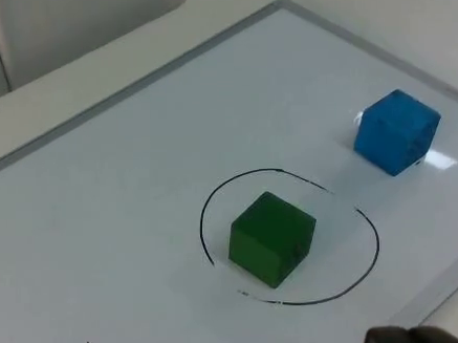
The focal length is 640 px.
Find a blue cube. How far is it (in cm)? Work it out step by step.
Location: (398, 131)
Opposite edges: (373, 165), (415, 97)
Span in pixels = √((415 − 373)² + (165 − 97)²) = 80 px
True span ≈ 7.2 cm
Depth = focal length × true span / span in pixels = 640 × 7.2 / 80 = 57.6 cm
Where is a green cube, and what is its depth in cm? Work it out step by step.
Location: (271, 239)
Opposite edges: (248, 270), (292, 205)
Span in pixels = √((292 − 248)² + (270 − 205)²) = 78 px
True span ≈ 6.5 cm
Depth = focal length × true span / span in pixels = 640 × 6.5 / 78 = 53.3 cm
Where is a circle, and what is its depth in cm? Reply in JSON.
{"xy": [366, 269], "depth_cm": 53.9}
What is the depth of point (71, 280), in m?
0.553
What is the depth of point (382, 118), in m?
0.586
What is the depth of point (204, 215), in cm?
58.9
